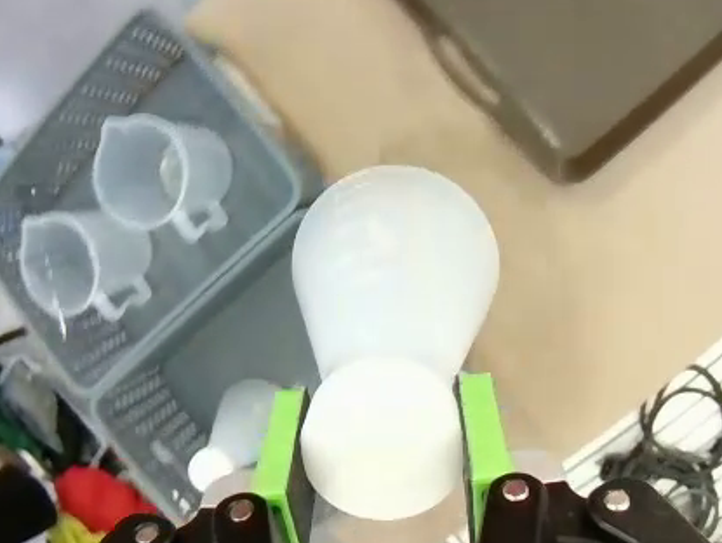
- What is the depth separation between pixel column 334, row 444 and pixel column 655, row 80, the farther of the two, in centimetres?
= 40
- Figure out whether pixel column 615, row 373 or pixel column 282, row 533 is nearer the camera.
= pixel column 282, row 533
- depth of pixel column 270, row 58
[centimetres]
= 59
